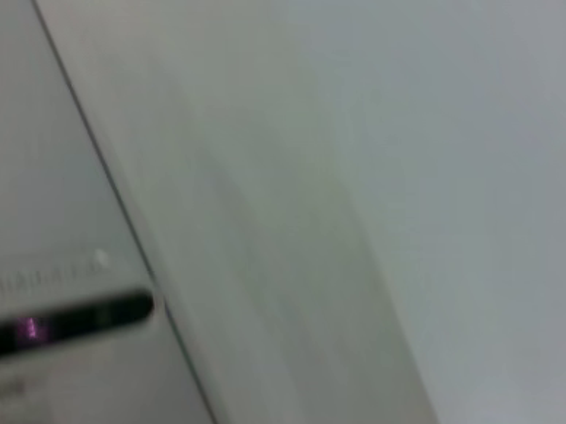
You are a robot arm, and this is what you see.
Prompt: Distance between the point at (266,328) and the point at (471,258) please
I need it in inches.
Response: My estimate is 26.9 inches.

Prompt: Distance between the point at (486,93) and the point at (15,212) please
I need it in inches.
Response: My estimate is 52.1 inches.

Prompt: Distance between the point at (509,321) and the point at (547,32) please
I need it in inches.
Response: My estimate is 10.9 inches.

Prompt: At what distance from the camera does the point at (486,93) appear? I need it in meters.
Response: The camera is 0.651 meters from the point at (486,93).

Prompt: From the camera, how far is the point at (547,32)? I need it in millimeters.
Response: Its depth is about 575 millimeters.

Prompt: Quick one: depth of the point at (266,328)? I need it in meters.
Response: The camera is 1.408 meters from the point at (266,328).

